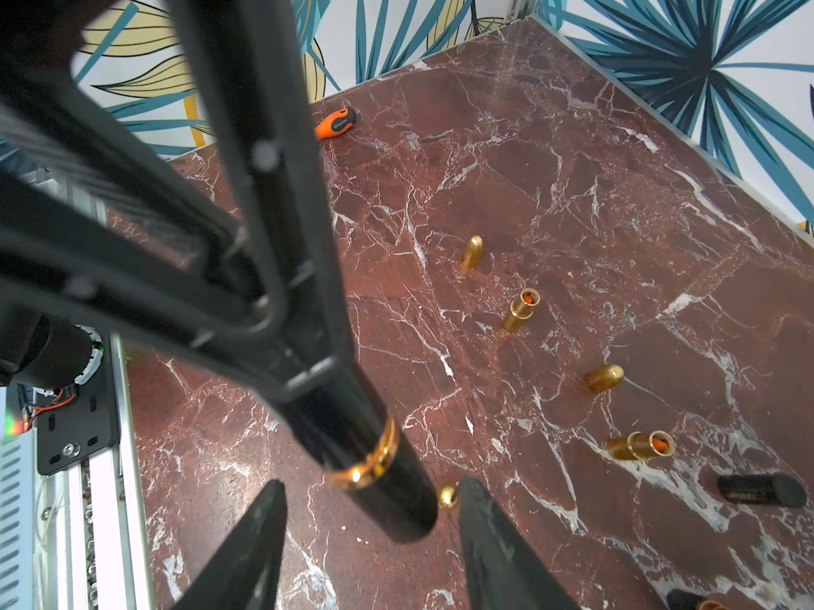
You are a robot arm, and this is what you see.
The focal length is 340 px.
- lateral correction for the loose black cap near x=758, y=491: Right
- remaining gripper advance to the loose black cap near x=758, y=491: 0.11 metres
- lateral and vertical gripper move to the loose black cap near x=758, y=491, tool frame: 0.28 metres to the right; 0.14 metres down
